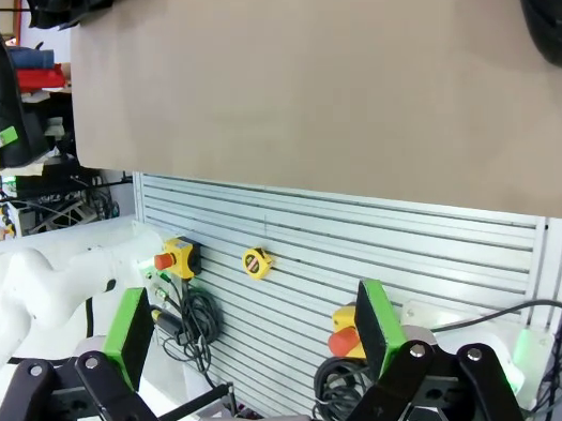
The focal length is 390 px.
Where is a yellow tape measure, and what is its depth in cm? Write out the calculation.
Location: (258, 261)
Edge pixels: (245, 252), (266, 272)
Apparent size = sqrt((266 - 245)**2 + (272 - 252)**2) = 29 px
True size ~ 5.8 cm
Distance = focal length * true size / apparent size = 390 * 5.8 / 29 = 78.0 cm
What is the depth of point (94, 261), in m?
0.880
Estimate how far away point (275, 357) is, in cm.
78.3
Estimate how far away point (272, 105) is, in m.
0.507
